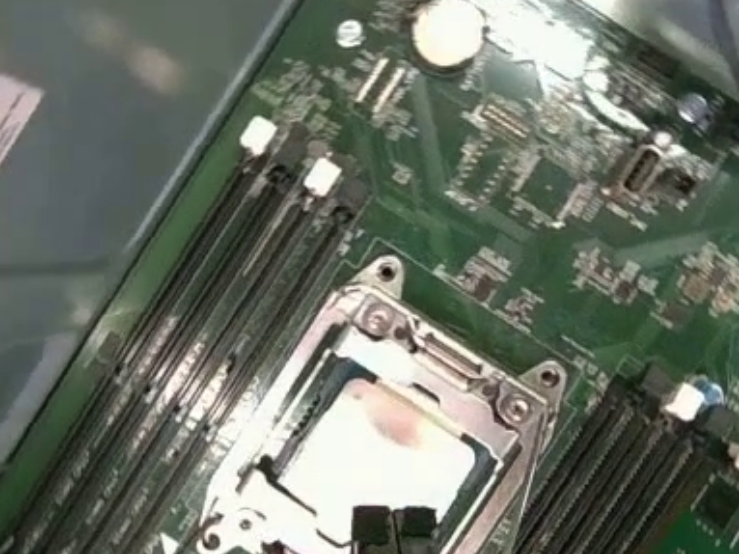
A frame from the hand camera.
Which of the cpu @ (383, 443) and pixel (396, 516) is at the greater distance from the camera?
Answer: I think the cpu @ (383, 443).
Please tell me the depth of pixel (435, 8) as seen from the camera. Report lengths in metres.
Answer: About 0.213 meters.
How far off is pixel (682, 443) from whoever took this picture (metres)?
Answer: Approximately 0.218 meters.
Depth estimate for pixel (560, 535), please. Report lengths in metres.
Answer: It's 0.223 meters away.
